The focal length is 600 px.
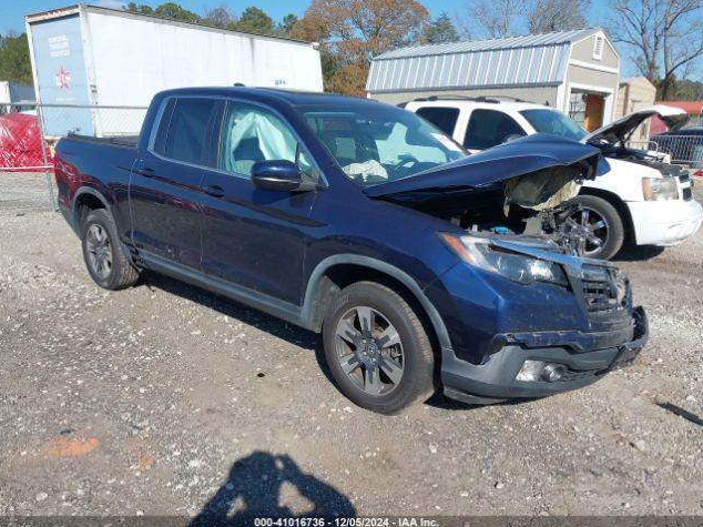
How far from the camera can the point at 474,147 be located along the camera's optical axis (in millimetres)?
7684

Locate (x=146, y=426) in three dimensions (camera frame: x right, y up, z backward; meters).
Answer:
(-1.20, -0.96, -3.54)

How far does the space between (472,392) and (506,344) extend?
0.35 meters

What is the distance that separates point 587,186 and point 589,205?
211 millimetres

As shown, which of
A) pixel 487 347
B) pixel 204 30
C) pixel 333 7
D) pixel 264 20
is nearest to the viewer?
pixel 487 347

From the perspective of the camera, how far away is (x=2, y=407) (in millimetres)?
3718

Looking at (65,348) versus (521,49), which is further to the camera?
(521,49)

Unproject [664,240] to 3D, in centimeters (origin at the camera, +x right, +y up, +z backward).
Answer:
(344, 26, -664)

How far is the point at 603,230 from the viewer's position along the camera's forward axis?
22.2 ft

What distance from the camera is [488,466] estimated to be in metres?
3.23

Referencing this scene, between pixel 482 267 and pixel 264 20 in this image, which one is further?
pixel 264 20

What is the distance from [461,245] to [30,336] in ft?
11.9

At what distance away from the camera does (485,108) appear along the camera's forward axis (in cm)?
774

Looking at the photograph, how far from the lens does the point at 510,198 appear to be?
3.58 meters

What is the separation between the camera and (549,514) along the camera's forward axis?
288 centimetres

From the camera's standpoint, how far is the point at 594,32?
1927 cm

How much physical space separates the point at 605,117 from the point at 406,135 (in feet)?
67.0

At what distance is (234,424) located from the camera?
3574 millimetres

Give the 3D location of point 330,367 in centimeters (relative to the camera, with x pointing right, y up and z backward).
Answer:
(-13, -66, -384)

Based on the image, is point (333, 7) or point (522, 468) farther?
point (333, 7)

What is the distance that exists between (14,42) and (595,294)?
7719 centimetres

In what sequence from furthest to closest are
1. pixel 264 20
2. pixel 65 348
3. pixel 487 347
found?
pixel 264 20 > pixel 65 348 > pixel 487 347

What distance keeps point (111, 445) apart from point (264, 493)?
977 millimetres
